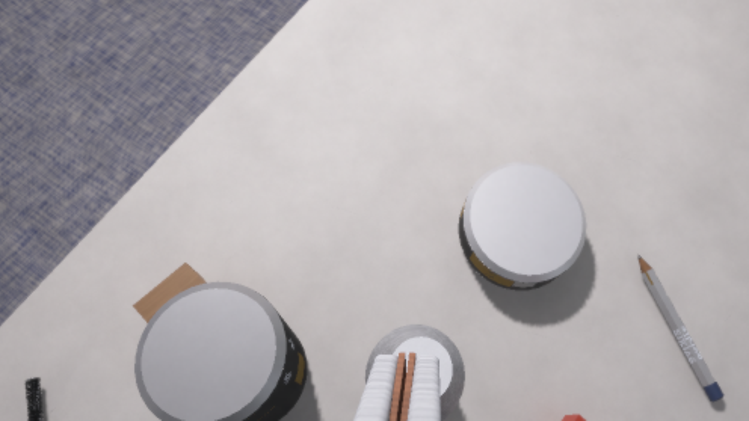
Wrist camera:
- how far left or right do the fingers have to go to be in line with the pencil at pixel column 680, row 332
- Right 15.9 centimeters
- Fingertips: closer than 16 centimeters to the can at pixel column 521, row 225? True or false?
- False
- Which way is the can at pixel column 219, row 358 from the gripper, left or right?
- Left
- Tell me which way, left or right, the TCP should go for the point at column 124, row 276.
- Left
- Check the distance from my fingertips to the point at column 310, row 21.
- Approx. 39.7 centimeters
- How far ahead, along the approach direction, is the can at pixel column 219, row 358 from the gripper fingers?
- Approx. 10.0 centimeters
